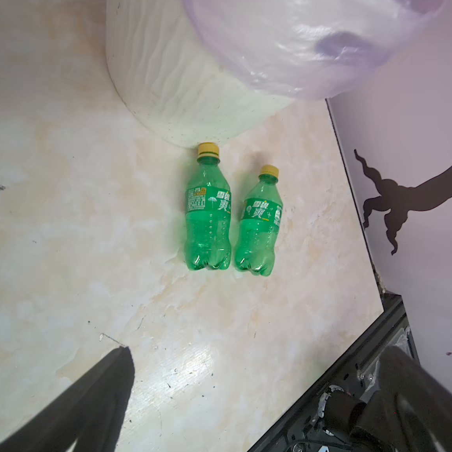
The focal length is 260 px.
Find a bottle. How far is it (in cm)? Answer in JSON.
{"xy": [208, 190], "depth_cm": 33.6}
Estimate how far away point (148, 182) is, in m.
0.352
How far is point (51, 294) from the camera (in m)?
0.280
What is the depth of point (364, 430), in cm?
37.6
